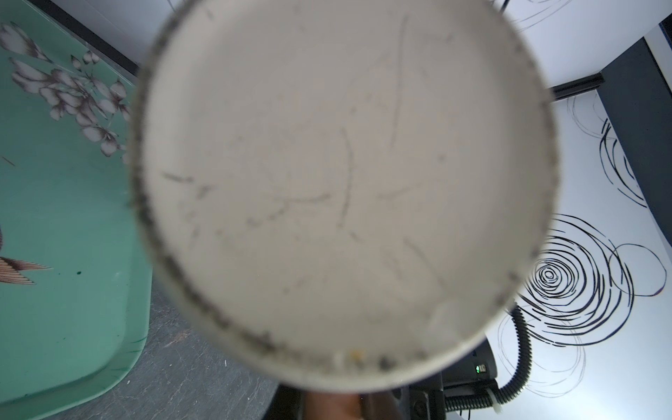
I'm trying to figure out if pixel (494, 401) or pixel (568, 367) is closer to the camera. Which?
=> pixel (494, 401)
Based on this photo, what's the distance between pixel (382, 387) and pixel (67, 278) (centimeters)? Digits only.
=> 27.5
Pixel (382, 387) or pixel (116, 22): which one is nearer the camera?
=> pixel (382, 387)
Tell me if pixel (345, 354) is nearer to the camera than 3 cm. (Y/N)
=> N
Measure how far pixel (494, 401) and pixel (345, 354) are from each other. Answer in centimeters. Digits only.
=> 24.4
